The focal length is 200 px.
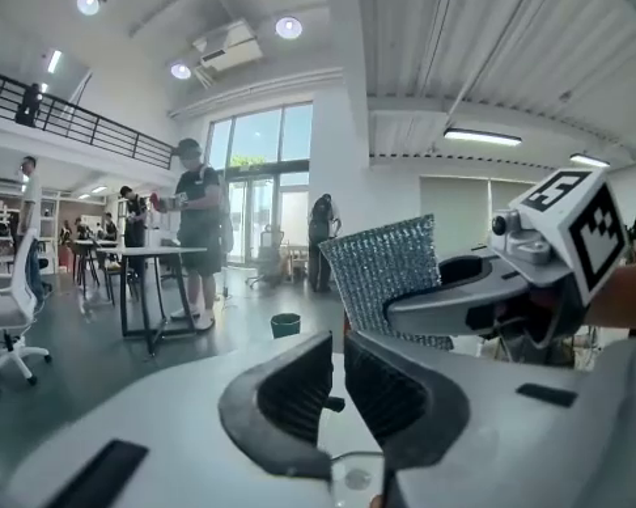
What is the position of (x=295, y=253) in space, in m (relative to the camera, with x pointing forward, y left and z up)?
(3.775, 0.440, 0.009)

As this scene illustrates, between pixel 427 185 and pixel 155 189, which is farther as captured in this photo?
pixel 155 189

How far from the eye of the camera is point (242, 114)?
425.3 centimetres

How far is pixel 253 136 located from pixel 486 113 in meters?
4.75

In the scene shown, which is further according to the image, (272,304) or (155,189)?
(155,189)

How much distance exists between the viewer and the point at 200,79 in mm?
3349

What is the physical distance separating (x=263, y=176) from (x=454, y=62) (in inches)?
161.44

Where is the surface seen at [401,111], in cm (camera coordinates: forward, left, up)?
(186.7, -98.3, 169.3)

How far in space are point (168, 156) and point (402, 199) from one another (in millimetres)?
6224

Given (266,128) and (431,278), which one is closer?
(431,278)

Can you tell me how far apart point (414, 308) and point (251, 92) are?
543.1 centimetres

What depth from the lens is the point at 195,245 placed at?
5.467 feet

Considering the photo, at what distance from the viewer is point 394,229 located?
0.448 ft

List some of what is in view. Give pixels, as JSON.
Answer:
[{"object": "lid", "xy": [356, 478]}]

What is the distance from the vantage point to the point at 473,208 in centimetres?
318.3

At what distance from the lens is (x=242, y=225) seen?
4.55m

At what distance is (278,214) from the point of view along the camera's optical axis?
4197 mm

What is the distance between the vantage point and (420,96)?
173.4 centimetres
